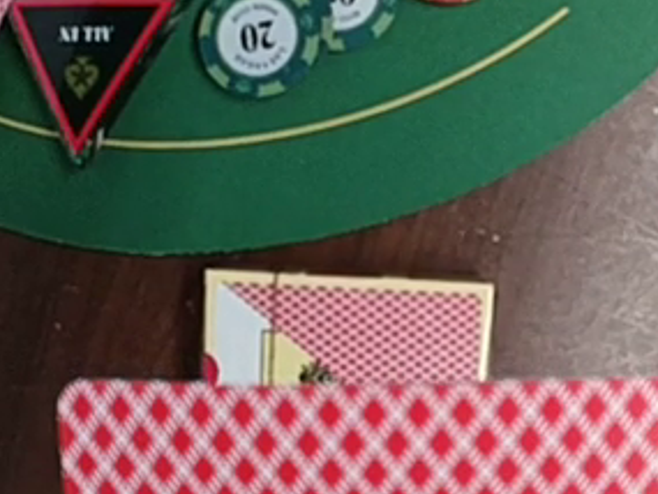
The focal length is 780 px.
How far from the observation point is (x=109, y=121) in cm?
25.1

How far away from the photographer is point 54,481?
0.269 meters

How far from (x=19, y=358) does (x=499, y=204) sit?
0.179 metres

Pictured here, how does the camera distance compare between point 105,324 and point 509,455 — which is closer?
point 509,455

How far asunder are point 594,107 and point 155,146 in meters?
0.149

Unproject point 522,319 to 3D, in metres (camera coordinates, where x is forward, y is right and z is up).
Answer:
(0.259, 0.066, -0.025)

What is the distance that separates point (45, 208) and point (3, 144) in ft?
0.092

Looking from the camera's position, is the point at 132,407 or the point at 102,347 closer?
the point at 132,407

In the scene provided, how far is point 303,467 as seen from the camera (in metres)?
0.067

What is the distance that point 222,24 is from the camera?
24.5 centimetres

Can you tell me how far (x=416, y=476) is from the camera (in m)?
0.066

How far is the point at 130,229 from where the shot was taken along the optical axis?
259mm

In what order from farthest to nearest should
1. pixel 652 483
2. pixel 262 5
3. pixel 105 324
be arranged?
pixel 105 324 > pixel 262 5 > pixel 652 483

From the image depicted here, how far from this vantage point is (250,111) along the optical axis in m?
0.254

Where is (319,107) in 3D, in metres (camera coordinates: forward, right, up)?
(0.253, -0.003, 0.046)

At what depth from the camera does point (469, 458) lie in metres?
0.065

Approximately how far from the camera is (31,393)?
0.267m

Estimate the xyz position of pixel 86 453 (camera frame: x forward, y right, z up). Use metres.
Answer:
(0.069, -0.023, -0.019)

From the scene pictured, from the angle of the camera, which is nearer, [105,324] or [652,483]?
[652,483]

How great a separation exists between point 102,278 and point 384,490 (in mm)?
214

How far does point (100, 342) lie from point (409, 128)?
13.0 cm

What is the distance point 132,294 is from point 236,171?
0.056 metres

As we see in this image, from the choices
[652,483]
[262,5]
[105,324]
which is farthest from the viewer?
[105,324]
